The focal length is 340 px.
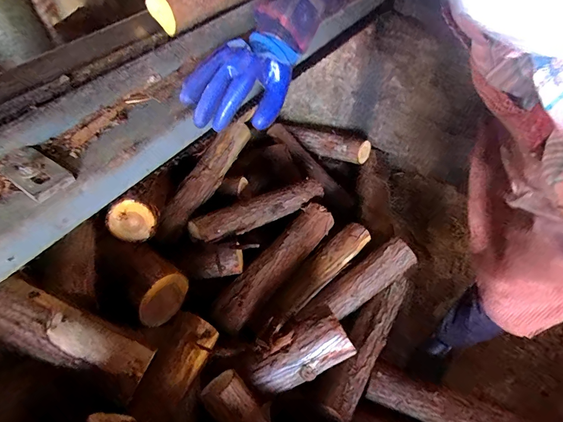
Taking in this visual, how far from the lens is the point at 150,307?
74.6cm

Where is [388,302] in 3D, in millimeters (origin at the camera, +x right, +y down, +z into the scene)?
(323, 280, 1069)

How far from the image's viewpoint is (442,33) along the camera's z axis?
3.772ft

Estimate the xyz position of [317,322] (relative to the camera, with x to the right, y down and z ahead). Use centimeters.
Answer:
(8.2, 26.0, 80.3)

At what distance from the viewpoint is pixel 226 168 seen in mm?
1123

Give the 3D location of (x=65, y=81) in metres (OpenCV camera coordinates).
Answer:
(-0.307, -0.184, 0.460)

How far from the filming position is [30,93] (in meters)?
0.434

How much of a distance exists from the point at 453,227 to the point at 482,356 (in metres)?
0.458

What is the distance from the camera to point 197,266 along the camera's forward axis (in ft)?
3.105

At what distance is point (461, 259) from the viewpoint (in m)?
1.281

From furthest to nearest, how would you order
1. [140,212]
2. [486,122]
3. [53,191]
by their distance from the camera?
[140,212] → [486,122] → [53,191]

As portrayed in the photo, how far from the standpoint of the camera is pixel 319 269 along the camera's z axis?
1.078 m

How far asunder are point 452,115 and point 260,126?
1.101 meters

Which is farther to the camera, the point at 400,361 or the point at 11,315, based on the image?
the point at 400,361

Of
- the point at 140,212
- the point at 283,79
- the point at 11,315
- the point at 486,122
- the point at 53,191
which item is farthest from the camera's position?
the point at 140,212

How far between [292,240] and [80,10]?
1769 mm

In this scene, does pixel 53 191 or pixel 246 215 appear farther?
pixel 246 215

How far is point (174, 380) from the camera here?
0.636 meters

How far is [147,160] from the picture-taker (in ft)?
1.211

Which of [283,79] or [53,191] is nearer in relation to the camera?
[53,191]

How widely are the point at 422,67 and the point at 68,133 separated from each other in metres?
1.196

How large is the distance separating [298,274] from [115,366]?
23.59 inches

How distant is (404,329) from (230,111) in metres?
1.113
